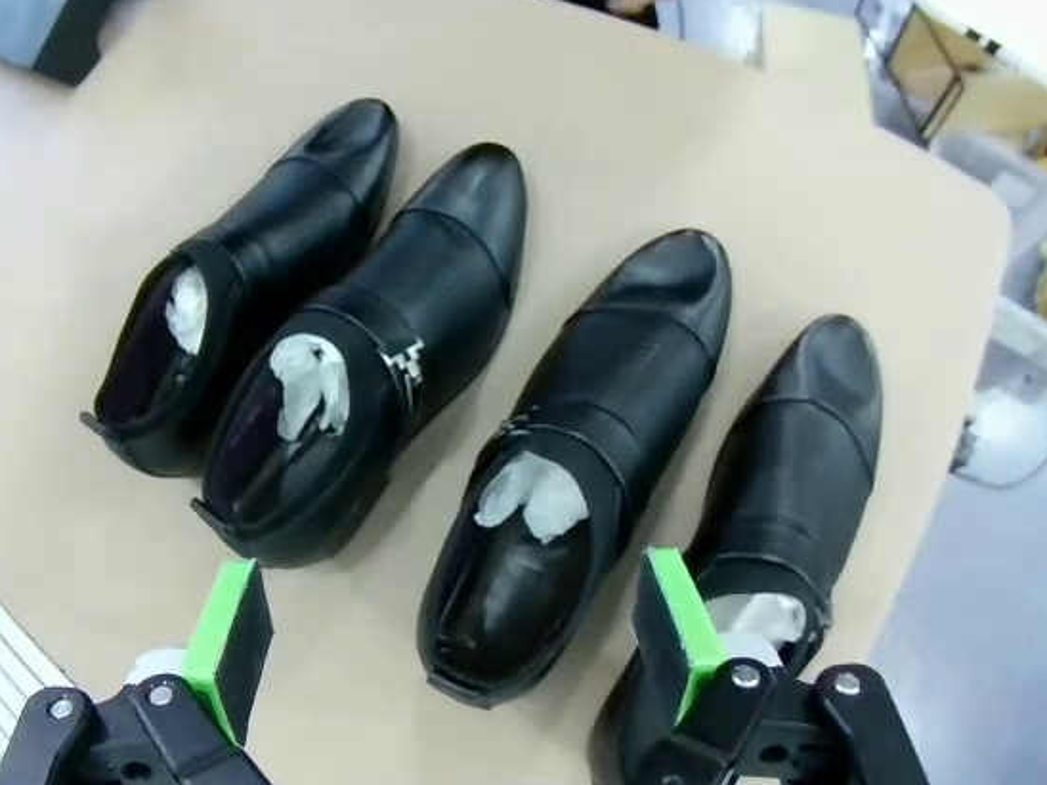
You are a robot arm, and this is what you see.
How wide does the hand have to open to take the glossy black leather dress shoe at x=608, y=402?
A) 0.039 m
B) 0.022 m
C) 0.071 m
C)
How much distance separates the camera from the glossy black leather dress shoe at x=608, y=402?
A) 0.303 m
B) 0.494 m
A)
